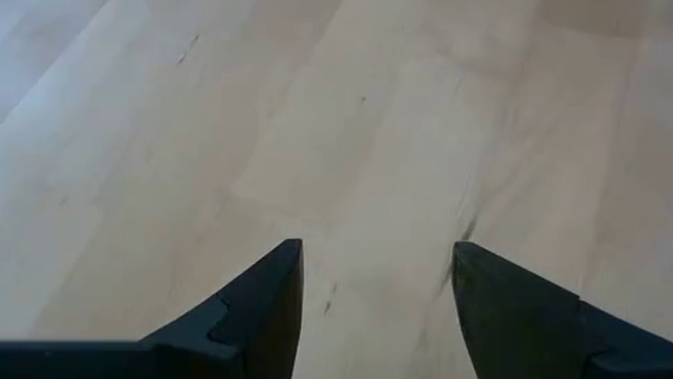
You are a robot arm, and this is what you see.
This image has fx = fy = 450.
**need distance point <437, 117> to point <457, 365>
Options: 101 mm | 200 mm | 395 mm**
101 mm

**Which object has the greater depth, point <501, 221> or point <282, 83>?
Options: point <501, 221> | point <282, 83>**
point <282, 83>

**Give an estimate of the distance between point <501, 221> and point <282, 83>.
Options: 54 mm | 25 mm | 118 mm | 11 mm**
118 mm

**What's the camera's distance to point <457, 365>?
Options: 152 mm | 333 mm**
152 mm

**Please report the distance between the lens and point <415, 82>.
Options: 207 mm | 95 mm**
207 mm

